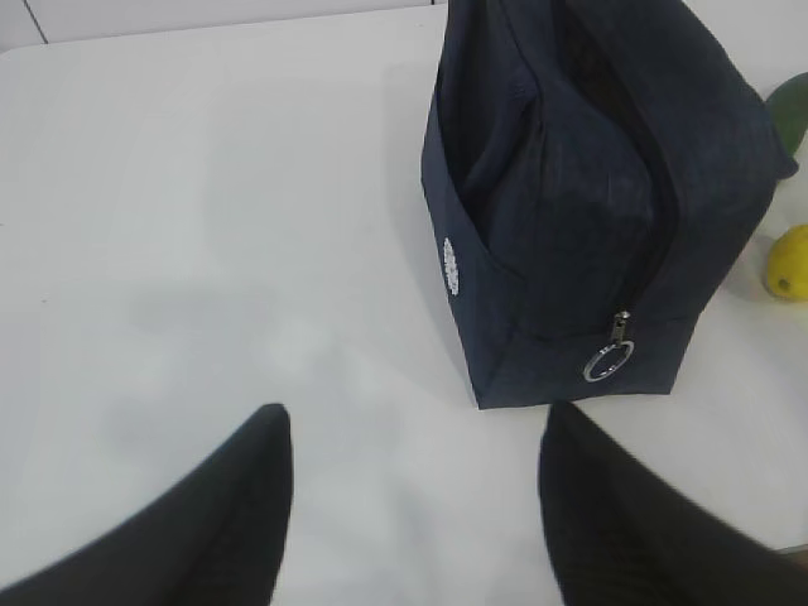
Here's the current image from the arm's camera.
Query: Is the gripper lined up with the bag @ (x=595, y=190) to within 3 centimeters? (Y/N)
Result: N
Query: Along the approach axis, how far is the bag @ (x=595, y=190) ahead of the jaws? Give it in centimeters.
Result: 14
